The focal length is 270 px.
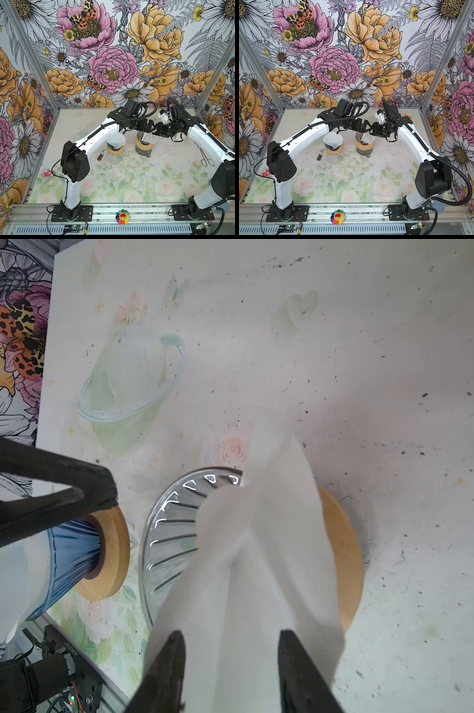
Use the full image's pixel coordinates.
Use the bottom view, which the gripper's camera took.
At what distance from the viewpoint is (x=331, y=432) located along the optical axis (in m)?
0.265

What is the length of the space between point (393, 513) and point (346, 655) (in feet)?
0.429

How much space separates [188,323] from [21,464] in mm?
334

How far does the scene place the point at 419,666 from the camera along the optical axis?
0.712 ft

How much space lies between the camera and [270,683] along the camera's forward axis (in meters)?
0.094

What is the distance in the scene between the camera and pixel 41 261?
625mm

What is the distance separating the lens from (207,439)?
0.347 m

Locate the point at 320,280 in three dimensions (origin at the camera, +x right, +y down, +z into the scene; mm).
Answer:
(82, -180, 280)

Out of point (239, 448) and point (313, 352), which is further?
point (239, 448)

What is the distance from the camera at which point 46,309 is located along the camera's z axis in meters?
0.648

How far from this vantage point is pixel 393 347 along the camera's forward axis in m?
0.242

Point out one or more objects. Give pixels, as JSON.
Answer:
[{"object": "paper coffee filter", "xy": [254, 549]}, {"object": "glass dripper", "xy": [174, 528]}]

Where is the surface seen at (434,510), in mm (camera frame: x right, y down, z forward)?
(158, 27, 219)

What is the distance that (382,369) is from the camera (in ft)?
0.806

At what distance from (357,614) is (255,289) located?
338mm

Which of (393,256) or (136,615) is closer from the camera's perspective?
(393,256)

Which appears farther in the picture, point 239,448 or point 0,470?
point 239,448

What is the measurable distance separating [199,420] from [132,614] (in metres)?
0.298
